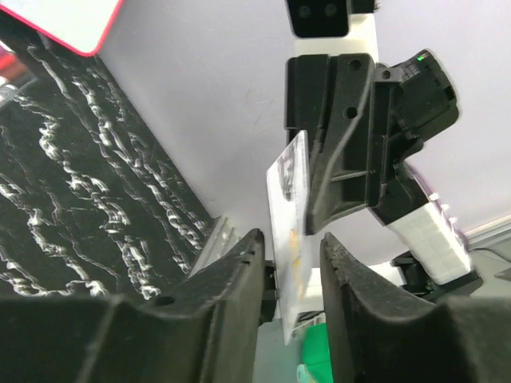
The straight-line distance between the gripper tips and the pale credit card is 2.8 cm.
